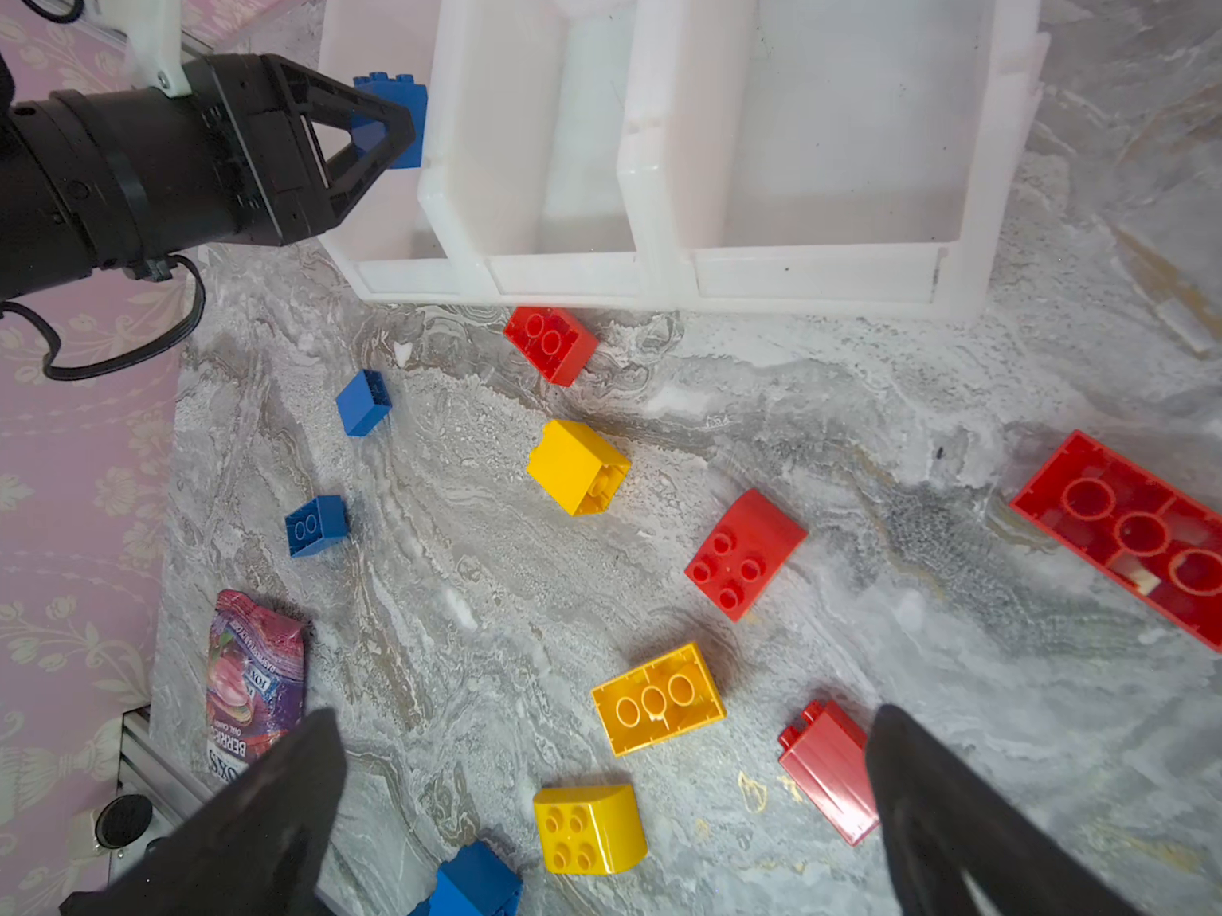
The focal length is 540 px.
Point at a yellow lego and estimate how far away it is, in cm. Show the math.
Pixel: (662, 700)
Edge pixels: (603, 722), (711, 678)
Apparent span = √((711 − 603)² + (722 − 678)²) = 117 px
Real span ≈ 5.9 cm
Distance = focal length × real span / apparent span = 540 × 5.9 / 117 = 27.2 cm
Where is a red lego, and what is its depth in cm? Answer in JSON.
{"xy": [1150, 538], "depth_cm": 17.3}
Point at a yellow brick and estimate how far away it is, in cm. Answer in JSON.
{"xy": [577, 465], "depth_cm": 27.6}
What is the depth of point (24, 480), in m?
0.550
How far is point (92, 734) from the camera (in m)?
0.605
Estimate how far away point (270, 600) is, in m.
0.476
